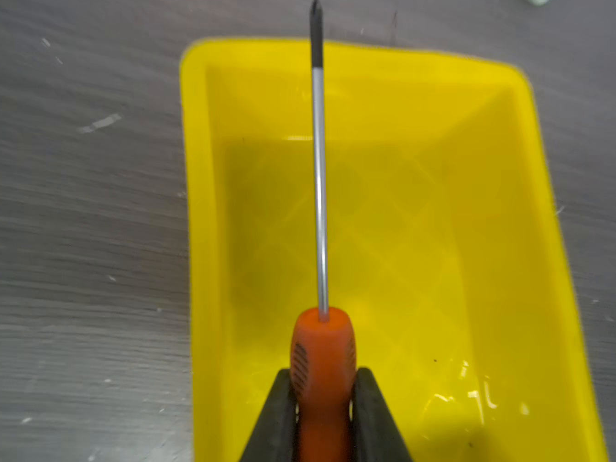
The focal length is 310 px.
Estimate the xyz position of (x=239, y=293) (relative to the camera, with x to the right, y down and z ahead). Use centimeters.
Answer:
(-4.1, 3.4, 18.7)

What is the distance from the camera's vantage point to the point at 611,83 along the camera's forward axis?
301 mm

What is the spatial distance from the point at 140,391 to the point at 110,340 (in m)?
0.031

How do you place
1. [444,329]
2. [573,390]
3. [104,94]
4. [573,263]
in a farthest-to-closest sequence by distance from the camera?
[573,263]
[444,329]
[104,94]
[573,390]

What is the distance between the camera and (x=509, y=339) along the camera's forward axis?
17.9 cm

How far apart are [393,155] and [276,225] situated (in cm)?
9.7

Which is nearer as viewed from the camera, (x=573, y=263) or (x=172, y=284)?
(x=172, y=284)

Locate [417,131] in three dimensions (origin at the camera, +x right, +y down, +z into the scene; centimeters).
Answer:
(7.5, -6.4, 20.6)

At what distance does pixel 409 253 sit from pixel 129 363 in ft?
0.594

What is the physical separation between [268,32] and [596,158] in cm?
31.2

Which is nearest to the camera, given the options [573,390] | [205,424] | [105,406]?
[205,424]

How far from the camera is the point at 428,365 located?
0.205 m

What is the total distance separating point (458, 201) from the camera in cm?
21.0

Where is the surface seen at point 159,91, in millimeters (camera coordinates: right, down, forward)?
(-95, -83, 195)

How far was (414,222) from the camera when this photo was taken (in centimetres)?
21.7

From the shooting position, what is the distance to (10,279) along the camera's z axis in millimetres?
166

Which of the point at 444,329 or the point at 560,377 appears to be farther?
the point at 444,329

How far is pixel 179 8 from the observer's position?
8.11 inches

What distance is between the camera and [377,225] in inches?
8.31

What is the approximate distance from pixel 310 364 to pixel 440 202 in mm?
181

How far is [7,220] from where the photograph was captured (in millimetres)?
169

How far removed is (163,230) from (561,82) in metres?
0.367

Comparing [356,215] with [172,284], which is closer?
[172,284]
